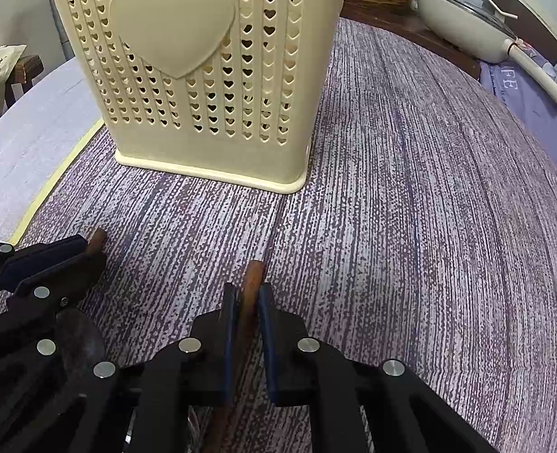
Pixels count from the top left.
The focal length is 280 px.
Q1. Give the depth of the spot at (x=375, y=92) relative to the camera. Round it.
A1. The depth is 0.25m.

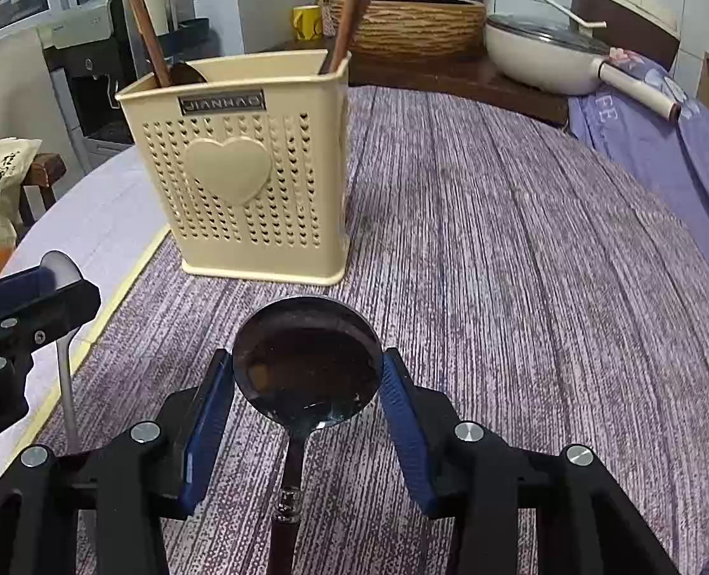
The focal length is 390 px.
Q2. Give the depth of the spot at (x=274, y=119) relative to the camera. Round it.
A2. The depth is 0.20m.

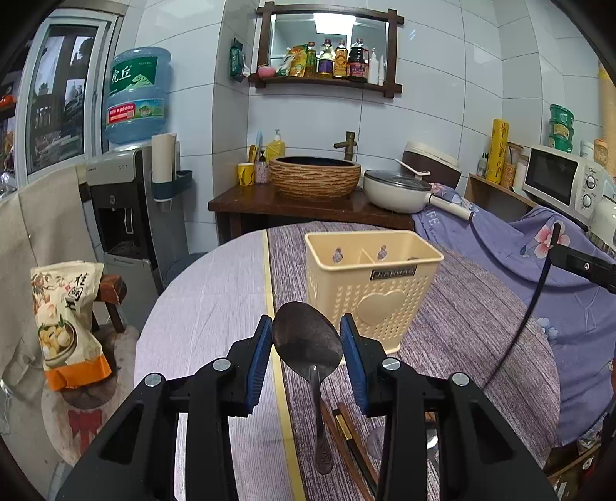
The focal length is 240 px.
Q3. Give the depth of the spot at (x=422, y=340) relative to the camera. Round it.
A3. The depth is 0.32m.

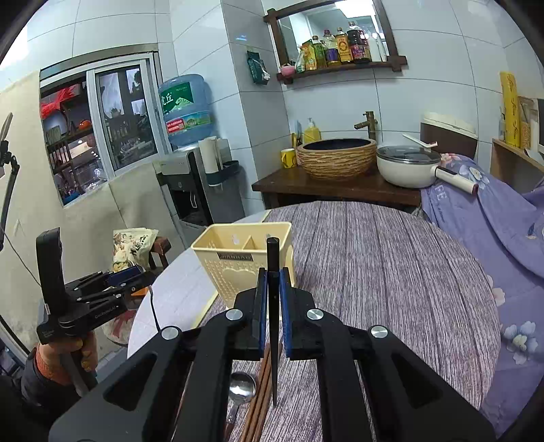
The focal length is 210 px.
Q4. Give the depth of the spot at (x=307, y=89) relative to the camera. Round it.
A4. The depth is 1.08m.

